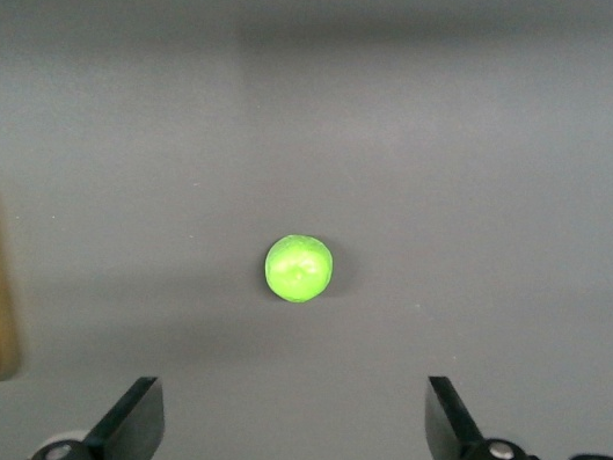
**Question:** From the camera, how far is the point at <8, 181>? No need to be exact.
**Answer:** About 535mm.

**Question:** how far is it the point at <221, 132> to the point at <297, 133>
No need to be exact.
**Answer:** roughly 88mm

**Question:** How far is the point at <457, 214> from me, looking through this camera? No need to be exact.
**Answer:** 547mm from the camera.

